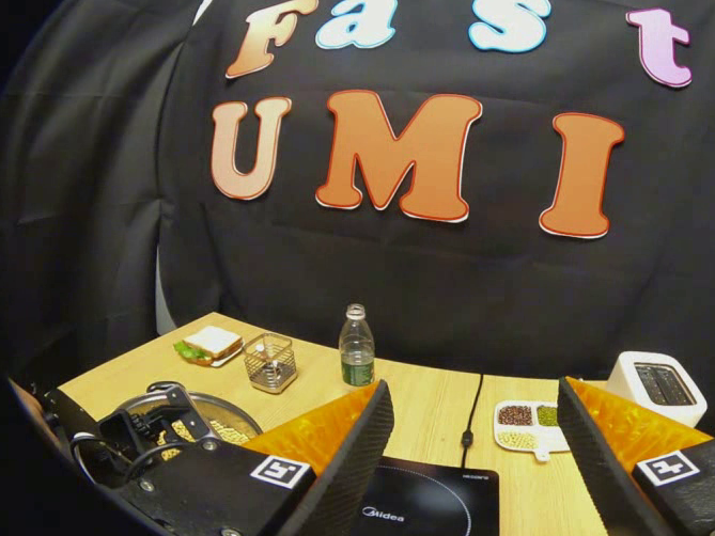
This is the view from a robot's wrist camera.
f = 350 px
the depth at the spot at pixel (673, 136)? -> It's about 37.8 centimetres away.
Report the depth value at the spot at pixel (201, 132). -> It's about 73.1 centimetres away.
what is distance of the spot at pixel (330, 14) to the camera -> Around 56.9 centimetres.
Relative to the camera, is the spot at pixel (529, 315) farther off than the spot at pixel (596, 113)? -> Yes.
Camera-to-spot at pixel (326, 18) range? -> It's 57.3 centimetres away.
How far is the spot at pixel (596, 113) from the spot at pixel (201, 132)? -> About 88.0 centimetres apart.
